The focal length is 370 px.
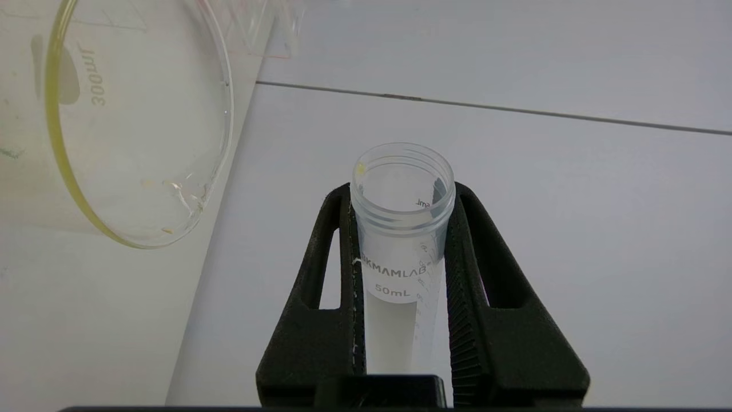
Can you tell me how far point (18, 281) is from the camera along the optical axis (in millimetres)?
175

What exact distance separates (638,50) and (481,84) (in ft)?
0.643

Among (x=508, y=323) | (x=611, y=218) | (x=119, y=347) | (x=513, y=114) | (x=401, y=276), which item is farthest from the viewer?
(x=513, y=114)

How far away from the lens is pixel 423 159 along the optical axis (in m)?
0.168

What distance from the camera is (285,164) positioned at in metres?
0.405

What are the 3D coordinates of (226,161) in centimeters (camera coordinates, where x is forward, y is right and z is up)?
(38.4, -14.7, 5.1)

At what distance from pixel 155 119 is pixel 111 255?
9.8cm

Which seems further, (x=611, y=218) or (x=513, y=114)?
(x=513, y=114)

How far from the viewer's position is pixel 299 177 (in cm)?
40.0

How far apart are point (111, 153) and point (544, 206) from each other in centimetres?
37.7

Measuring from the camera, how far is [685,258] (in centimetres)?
36.5

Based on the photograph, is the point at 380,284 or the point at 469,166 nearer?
the point at 380,284

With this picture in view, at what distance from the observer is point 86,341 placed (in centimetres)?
22.1

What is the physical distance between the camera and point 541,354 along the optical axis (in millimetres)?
97

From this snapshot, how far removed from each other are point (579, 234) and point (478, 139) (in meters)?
0.143

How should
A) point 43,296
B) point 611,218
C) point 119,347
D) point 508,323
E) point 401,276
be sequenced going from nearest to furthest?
point 508,323 < point 401,276 < point 43,296 < point 119,347 < point 611,218

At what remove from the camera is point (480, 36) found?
45.5 cm

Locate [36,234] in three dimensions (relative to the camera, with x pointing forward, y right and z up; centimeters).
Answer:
(18.2, -16.3, -1.2)

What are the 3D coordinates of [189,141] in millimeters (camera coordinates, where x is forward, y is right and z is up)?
(310, -150, 58)

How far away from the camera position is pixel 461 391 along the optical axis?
0.369 feet

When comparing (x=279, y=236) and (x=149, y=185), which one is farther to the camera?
(x=279, y=236)

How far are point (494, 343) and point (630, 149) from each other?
406 mm

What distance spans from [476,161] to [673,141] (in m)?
0.218
